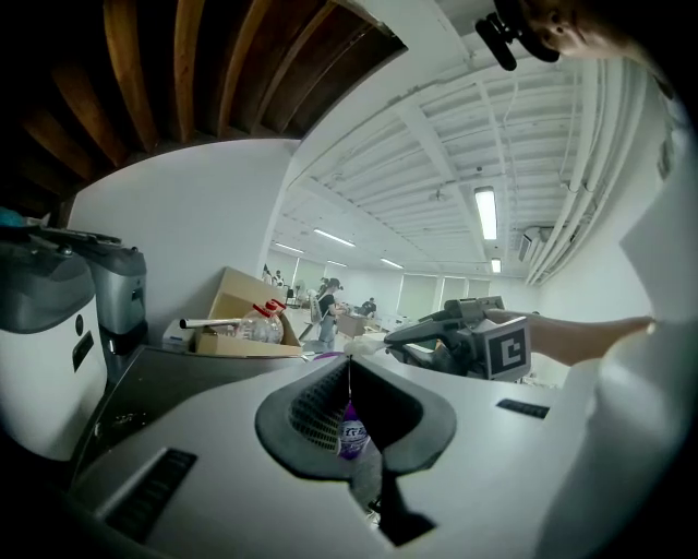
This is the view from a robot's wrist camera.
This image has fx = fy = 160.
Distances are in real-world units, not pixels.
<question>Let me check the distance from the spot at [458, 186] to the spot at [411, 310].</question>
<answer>I get 3.60 metres.</answer>
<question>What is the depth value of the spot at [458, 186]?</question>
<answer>1.40 metres from the camera.</answer>
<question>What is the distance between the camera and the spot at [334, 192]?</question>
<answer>The depth is 2.46 metres.</answer>
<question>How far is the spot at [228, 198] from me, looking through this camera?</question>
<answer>The camera is 1.09 metres from the spot at [228, 198].</answer>
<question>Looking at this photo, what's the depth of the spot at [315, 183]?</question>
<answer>Approximately 2.22 metres.</answer>
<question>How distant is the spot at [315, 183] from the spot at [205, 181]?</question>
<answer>approx 1.56 metres</answer>
